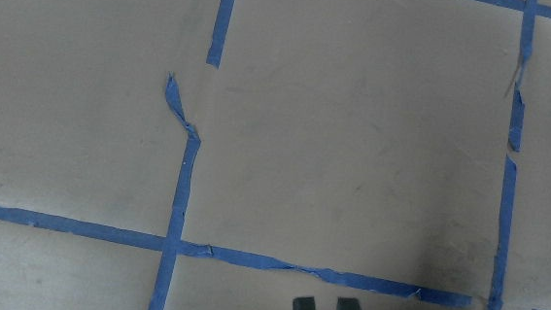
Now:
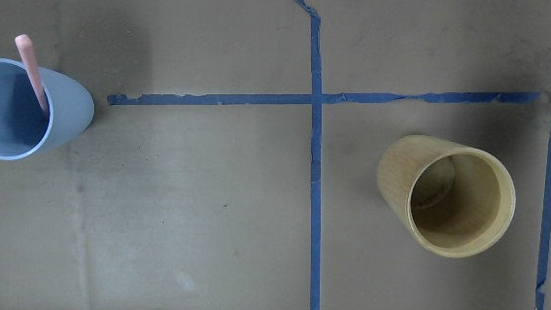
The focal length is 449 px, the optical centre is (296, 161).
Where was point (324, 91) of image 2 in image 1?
[183, 238]
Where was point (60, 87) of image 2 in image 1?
out of view
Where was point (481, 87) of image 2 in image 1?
[396, 275]
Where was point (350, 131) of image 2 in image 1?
[208, 302]
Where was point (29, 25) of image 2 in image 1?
out of view
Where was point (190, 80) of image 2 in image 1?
out of view
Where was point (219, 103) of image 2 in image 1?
[30, 224]
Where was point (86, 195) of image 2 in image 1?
out of view
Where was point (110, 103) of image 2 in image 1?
out of view
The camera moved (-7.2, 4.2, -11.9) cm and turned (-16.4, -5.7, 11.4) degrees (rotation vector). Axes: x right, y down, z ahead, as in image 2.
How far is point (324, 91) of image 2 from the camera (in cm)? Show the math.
In image 1: (183, 238)
Lens distortion: small
Corrected for the turn = (183, 238) rotated by (16.4, 5.7, -11.4) degrees = (235, 125)
Disparity in x = 235 - 324 = -89 px
Pixels from centre = 235 - 296 = -61 px
Depth = (focal length * move right - pixels from centre * move ahead) / disparity = (449 * (-7.2) - (-61) * (-11.9)) / (-89) = (-3232.8 - 725.9) / (-89) = -3958.7 / (-89) = 44.5 cm
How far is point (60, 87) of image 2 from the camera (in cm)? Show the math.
In image 1: out of view, so can't triangulate
Depth by eye: about 37.2 cm
